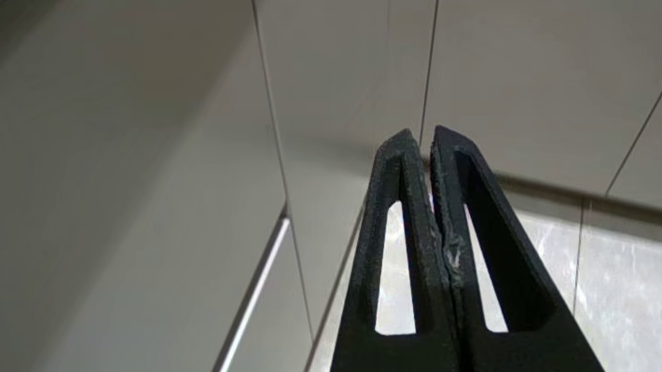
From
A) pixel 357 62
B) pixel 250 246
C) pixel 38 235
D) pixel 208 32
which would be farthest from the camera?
pixel 357 62

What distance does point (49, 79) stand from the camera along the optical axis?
0.225 meters

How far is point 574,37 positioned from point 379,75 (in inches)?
10.07

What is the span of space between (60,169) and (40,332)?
7.0cm

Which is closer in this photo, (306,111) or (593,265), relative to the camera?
(306,111)

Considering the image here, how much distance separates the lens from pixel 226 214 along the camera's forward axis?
0.421m

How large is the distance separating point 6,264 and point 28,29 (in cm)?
8.5

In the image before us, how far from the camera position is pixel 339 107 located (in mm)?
635

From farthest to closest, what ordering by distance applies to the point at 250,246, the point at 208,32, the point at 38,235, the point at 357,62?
the point at 357,62 → the point at 250,246 → the point at 208,32 → the point at 38,235

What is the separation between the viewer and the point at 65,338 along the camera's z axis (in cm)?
27.8

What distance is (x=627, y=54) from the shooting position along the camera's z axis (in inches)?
29.22

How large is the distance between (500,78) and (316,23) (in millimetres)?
434

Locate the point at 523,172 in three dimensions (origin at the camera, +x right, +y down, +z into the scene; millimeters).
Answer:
(322, -23, 985)

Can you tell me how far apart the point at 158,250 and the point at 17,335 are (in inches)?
4.01

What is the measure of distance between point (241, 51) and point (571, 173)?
0.731m

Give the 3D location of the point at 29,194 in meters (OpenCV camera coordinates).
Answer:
(-0.110, 0.003, 0.232)

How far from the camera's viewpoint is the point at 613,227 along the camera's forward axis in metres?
1.025

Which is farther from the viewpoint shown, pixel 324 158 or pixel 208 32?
pixel 324 158

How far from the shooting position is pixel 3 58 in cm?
20.2

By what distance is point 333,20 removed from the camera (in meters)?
0.535

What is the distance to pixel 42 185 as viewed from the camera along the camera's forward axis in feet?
0.778

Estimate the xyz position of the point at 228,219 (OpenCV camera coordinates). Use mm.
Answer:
(-70, 23, 431)

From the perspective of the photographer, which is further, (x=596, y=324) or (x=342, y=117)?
(x=596, y=324)
